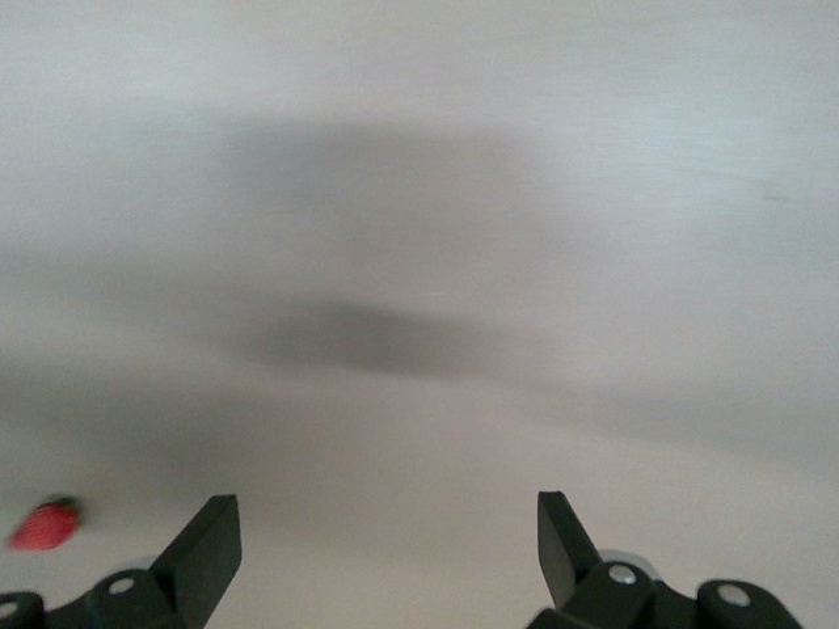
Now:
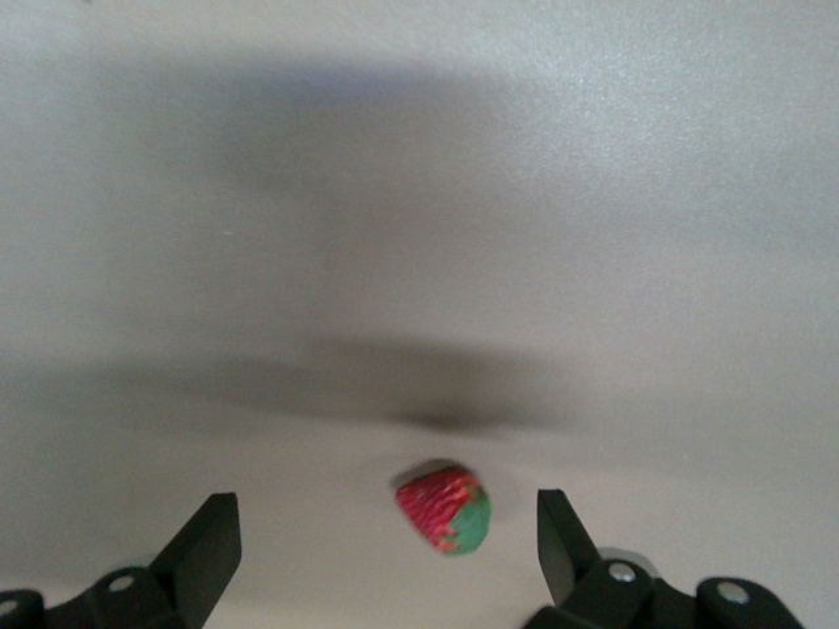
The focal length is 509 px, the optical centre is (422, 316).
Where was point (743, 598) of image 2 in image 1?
on the gripper
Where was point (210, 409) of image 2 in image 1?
[759, 477]
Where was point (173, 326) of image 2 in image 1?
[756, 415]
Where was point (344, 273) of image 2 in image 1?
out of view
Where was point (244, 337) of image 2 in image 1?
[812, 425]
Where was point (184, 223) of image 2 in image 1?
[797, 343]
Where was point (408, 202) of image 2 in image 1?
out of view
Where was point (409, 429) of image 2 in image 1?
out of view
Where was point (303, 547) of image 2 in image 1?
[794, 592]
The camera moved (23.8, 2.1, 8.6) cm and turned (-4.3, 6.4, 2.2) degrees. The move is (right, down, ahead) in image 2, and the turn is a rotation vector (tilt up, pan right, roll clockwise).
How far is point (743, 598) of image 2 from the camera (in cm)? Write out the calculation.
Match in image 1: it moves with the camera, so can't triangulate
Depth ≈ 9.3 cm
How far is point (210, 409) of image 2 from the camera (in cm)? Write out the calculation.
Match in image 1: (759, 477)
Lens distortion: small
Corrected for the turn = (759, 477) rotated by (4.3, -6.4, -2.2) degrees = (682, 416)
Disparity in x = 682 - 210 = 472 px
Pixels from centre = 682 - 422 = 260 px
Depth = (focal length × move right - pixels from centre × move ahead) / disparity = (509 × 23.8 - 260 × 8.6) / 472 = (12114.2 - 2236) / 472 = 9878.2 / 472 = 20.9 cm
